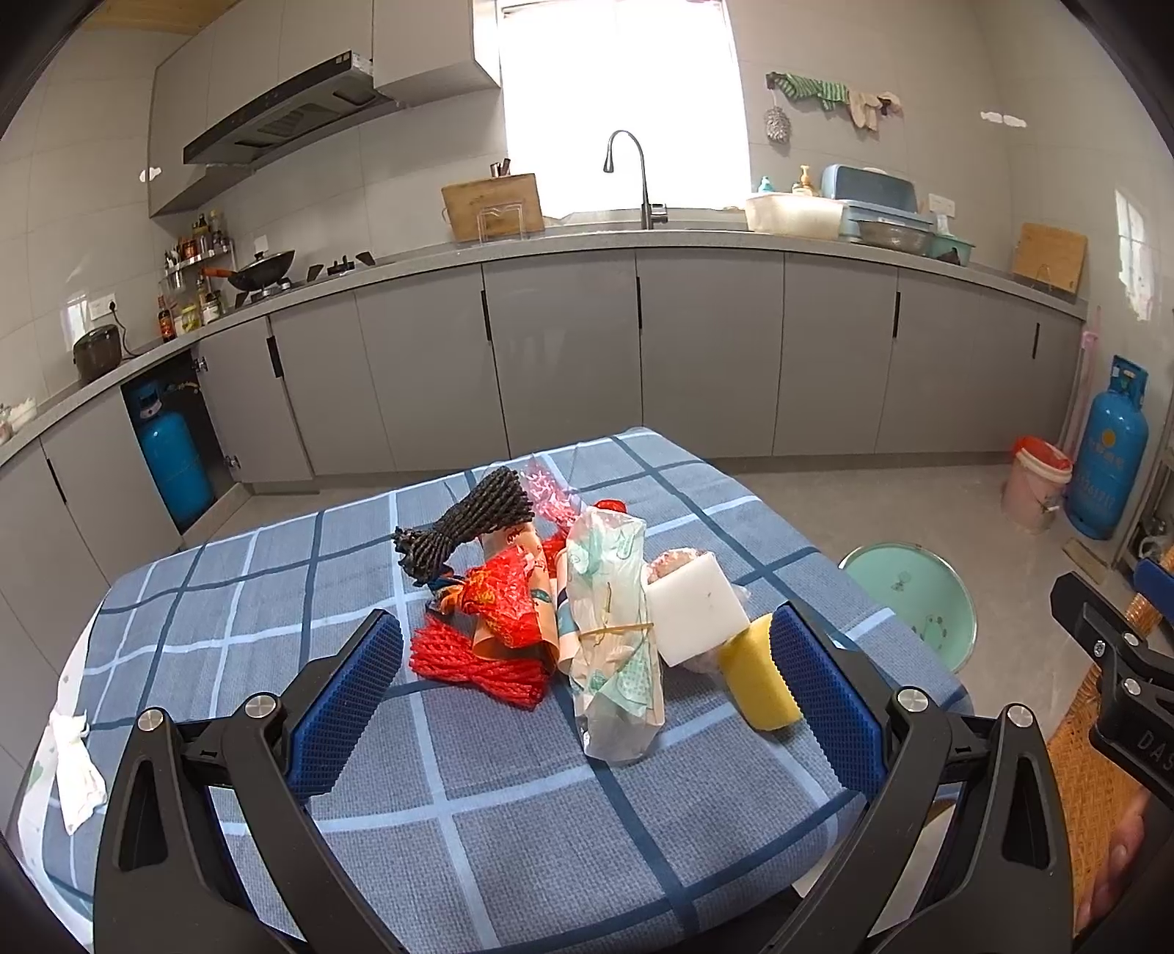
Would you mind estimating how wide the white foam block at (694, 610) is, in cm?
approximately 5.5cm
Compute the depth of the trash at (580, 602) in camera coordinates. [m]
approximately 0.268m
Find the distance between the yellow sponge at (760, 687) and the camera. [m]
approximately 0.241m
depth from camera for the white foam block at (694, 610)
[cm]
approximately 25.6cm
